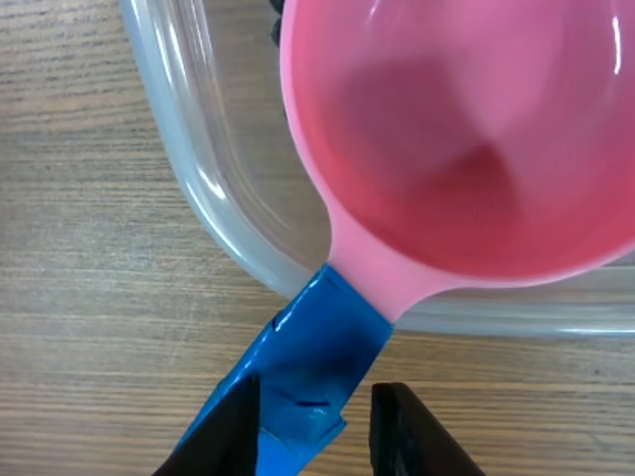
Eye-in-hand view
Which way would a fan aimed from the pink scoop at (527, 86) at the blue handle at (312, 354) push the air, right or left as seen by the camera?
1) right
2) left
2
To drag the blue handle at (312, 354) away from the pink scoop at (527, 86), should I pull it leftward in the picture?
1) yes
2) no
1
